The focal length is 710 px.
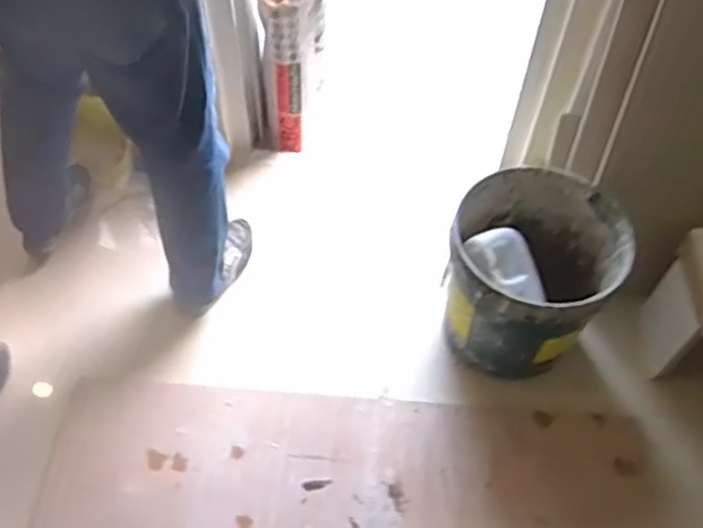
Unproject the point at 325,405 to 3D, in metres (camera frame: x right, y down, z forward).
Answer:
(-0.052, 0.277, 1.404)

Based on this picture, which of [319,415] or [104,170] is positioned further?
[104,170]

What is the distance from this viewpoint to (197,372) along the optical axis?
1.413m

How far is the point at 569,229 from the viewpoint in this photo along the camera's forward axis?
55.33 inches

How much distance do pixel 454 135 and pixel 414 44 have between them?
0.399 metres

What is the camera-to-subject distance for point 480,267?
1308 millimetres

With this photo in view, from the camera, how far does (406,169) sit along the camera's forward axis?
1.795 meters

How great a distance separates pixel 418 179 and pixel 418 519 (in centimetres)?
83.7

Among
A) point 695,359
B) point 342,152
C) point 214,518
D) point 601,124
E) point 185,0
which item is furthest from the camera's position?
point 342,152

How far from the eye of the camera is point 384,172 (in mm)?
1802

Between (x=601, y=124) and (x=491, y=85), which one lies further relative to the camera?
(x=491, y=85)

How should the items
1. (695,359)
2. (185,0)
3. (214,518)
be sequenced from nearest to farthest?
(185,0) → (214,518) → (695,359)

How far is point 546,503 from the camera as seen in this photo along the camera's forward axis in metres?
1.337

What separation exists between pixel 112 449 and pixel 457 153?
41.49 inches

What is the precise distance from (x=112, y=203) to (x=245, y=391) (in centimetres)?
65.3

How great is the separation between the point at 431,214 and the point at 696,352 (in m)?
0.669

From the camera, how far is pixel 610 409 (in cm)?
138.6

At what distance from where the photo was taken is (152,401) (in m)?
1.369

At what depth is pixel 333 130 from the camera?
178.8 centimetres

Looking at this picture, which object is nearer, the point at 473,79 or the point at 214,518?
the point at 214,518

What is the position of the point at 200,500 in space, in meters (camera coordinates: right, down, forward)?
(-0.271, 0.424, 1.272)

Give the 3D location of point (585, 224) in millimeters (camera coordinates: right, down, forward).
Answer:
(448, -75, 1383)

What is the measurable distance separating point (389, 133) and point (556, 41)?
0.487 metres
